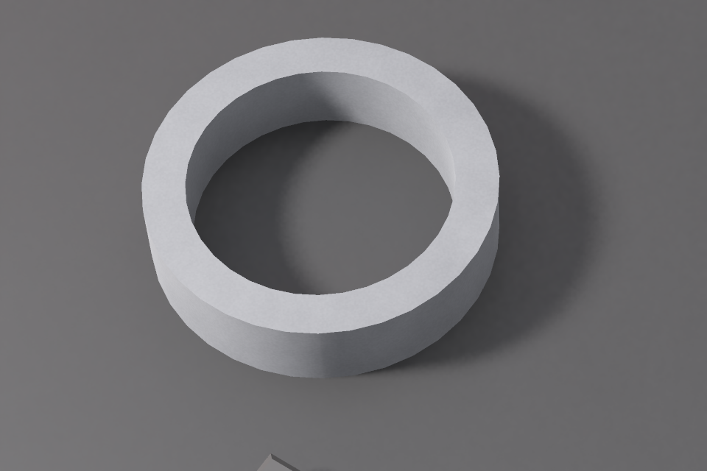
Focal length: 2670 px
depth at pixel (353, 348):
28.8 in
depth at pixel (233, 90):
30.3 in
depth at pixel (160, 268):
29.5 in
